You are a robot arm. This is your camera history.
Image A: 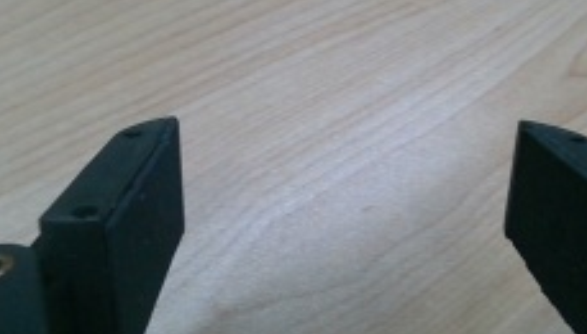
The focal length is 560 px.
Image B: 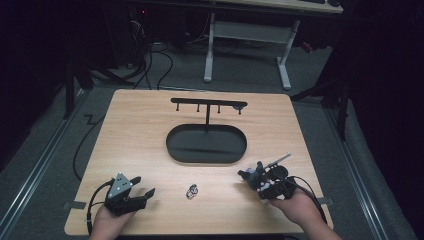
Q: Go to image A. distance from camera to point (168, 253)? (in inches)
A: Maybe 3.6 in.
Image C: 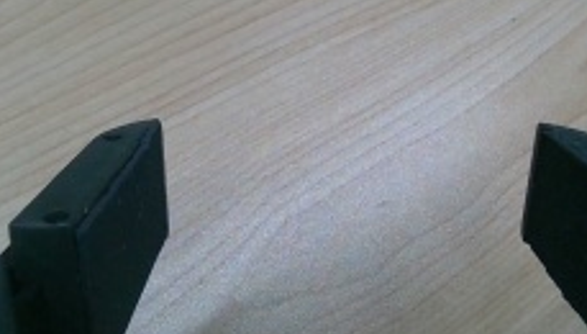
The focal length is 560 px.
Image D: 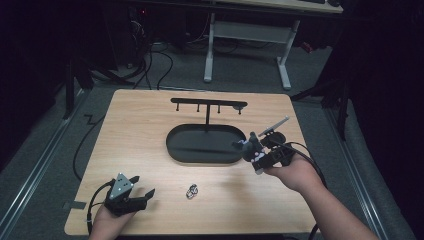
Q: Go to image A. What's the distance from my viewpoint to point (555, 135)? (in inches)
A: About 3.6 in.
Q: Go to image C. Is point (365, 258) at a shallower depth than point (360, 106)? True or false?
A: True
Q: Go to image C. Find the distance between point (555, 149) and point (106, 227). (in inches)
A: roughly 2.7 in
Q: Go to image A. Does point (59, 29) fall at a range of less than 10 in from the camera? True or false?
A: True
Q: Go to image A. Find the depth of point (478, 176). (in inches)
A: That's 5.8 in.
